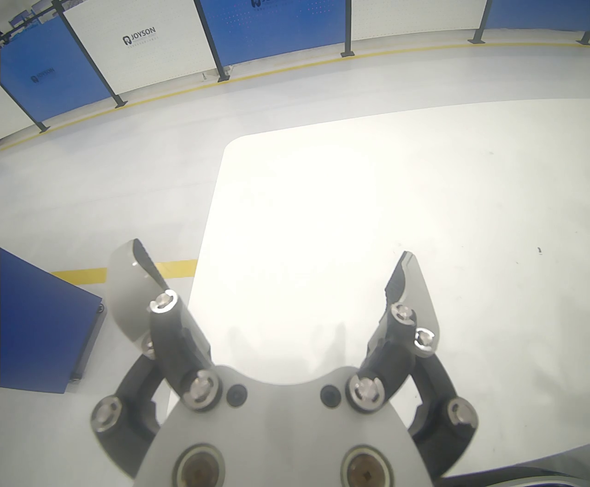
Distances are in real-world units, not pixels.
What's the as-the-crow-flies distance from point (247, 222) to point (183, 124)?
2.334 m

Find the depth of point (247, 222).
About 0.379 m.

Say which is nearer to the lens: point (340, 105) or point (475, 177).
Point (475, 177) sits closer.

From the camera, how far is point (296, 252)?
0.330 m or so.

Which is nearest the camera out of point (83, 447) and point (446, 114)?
Point (446, 114) is closer.

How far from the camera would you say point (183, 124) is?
That's 2.163 m.

